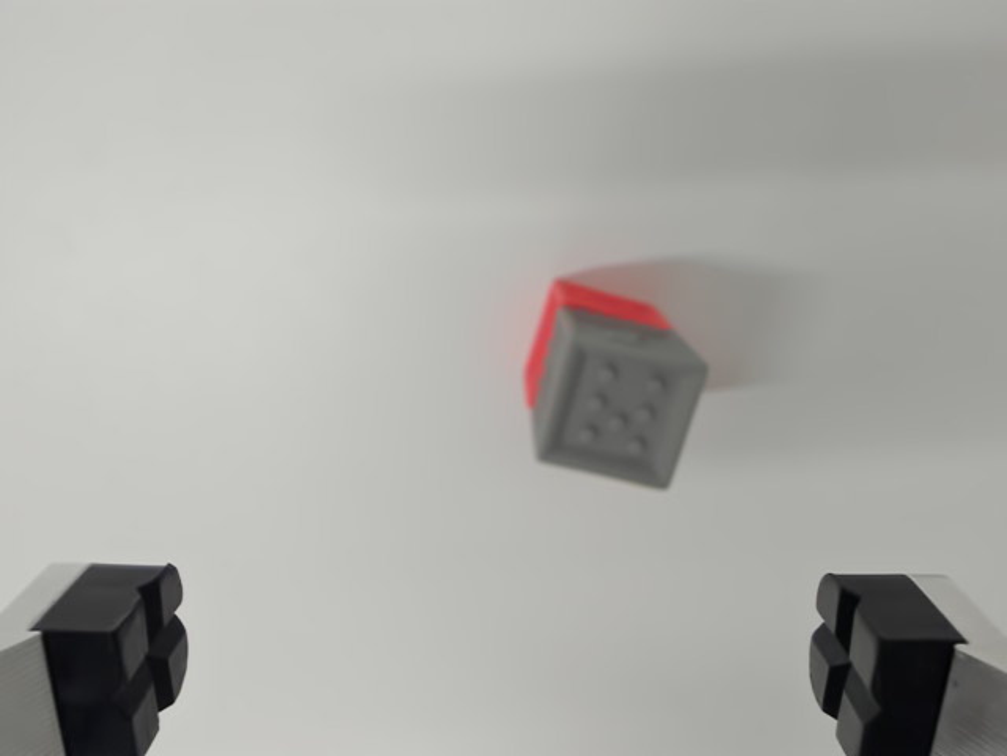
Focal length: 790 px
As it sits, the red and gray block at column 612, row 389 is 0.104 meters tall.
